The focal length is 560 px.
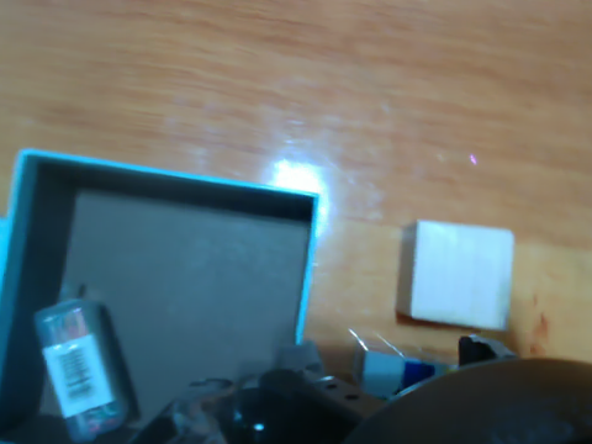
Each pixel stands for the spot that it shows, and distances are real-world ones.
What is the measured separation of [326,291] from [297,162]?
3.17 inches

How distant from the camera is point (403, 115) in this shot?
343 mm

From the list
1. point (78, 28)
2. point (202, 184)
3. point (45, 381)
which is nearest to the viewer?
point (202, 184)

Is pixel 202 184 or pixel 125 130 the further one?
pixel 125 130

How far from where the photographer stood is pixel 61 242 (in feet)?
1.061

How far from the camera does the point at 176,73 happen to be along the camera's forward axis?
0.345m

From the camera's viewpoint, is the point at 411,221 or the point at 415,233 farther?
the point at 411,221

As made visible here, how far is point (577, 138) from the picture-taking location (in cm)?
34.3

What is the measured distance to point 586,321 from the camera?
1.095 feet

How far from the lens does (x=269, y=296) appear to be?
332mm

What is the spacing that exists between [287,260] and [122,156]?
0.120m

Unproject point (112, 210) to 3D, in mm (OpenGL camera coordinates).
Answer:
(-110, 7, -335)

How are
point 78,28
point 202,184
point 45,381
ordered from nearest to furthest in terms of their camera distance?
1. point 202,184
2. point 45,381
3. point 78,28

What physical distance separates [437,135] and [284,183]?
9.8 cm

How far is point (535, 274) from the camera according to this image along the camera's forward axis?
33.6cm

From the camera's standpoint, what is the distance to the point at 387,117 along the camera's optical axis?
343mm

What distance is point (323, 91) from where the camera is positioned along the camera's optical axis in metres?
0.344

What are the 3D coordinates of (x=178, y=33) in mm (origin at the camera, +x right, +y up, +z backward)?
(-73, 116, -347)

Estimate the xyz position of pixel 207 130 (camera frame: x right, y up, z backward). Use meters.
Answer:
(-0.054, 0.056, -0.342)

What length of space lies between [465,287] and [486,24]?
17.1cm

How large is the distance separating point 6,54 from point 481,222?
308 mm

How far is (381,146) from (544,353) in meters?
0.156
